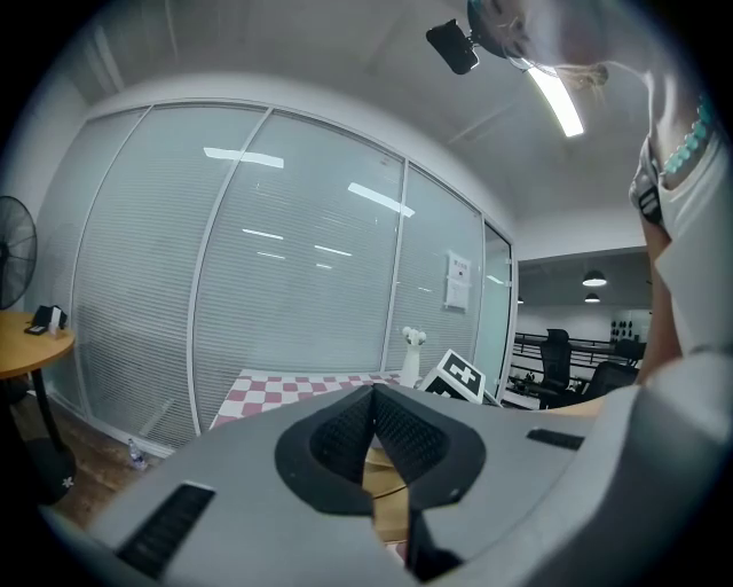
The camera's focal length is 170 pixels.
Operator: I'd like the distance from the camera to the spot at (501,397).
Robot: Its depth is about 182.3 centimetres.
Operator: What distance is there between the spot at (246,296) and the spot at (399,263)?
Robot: About 90.8 centimetres.
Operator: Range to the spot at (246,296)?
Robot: Close to 74.3 centimetres.
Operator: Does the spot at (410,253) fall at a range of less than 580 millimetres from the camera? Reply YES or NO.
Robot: NO
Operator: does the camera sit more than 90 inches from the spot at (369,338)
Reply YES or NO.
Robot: NO
